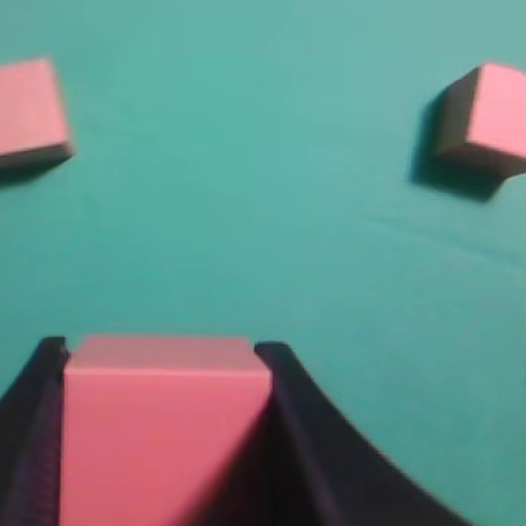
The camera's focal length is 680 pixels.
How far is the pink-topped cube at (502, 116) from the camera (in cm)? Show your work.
Actual size ≈ 3.6 cm
Edge pixels: (488, 167), (516, 71)
Apparent size = √((516 − 488)² + (167 − 71)²) = 100 px
Depth = focal length × actual size ÷ apparent size = 680 × 3.6 ÷ 100 = 24.5 cm
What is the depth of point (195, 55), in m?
0.27
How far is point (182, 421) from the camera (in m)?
0.10
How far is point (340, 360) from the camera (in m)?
0.25
